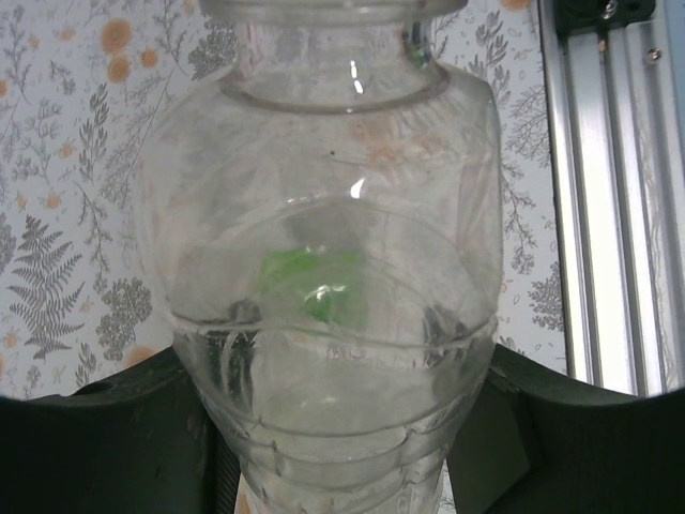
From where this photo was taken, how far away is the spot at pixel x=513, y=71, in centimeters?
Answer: 35.4 cm
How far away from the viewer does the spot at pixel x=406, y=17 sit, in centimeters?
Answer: 37.4 cm
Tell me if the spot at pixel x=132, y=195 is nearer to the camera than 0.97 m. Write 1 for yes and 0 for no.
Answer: 1
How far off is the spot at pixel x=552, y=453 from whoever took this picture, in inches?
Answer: 2.5 in
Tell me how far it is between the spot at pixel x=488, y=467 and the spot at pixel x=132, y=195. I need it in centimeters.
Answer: 43.5 cm
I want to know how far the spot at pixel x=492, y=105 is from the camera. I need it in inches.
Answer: 14.0 in
